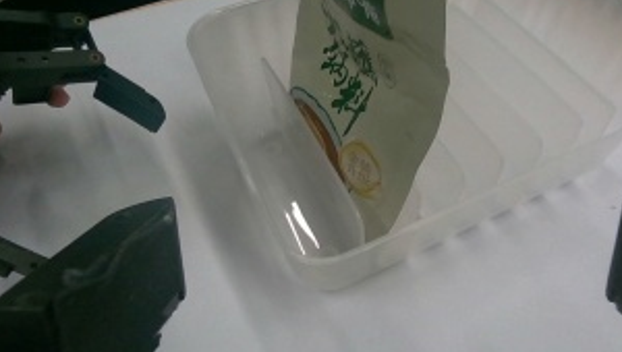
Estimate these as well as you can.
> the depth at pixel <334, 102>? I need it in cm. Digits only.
22.1
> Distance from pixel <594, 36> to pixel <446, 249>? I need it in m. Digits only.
0.159
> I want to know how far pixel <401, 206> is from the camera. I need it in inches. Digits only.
7.6
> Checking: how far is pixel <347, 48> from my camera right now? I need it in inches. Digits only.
8.1
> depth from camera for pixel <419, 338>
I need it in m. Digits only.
0.222
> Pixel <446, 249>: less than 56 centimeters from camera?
yes
